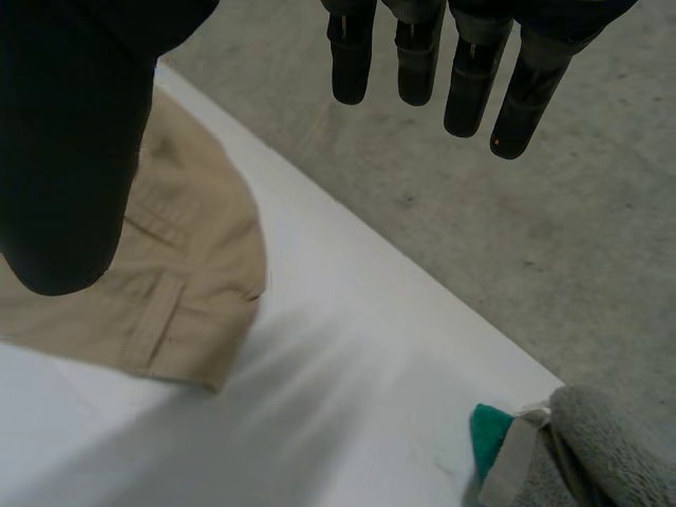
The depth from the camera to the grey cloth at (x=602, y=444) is 25.1 centimeters.
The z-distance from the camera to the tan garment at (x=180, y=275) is 29.2 centimeters.
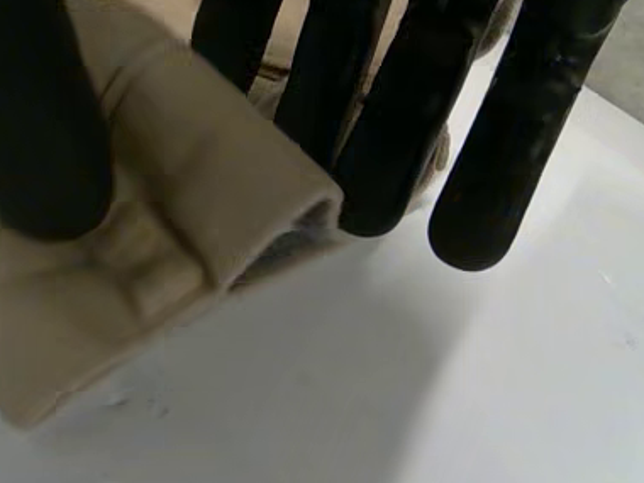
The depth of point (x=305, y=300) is 15.8 centimeters.
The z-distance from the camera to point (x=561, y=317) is 21.5 centimeters.
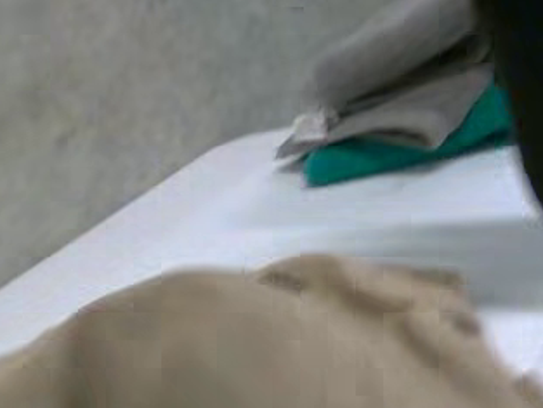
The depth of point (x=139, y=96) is 84.3 centimeters.
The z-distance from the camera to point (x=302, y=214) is 54.8 centimeters.
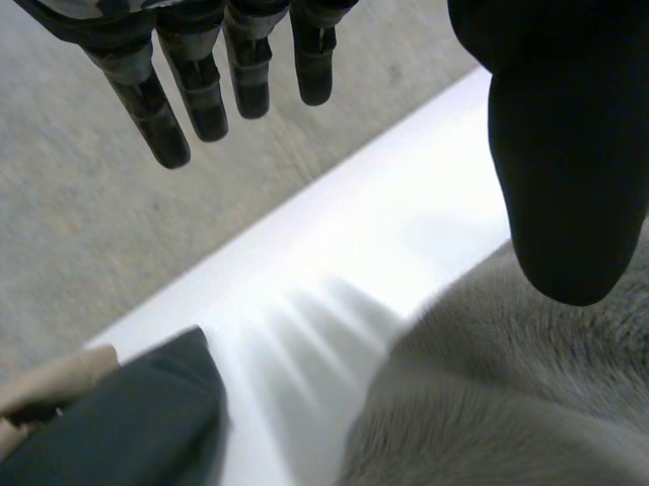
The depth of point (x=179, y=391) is 22.6 centimeters.
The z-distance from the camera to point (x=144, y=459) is 18.0 centimeters.
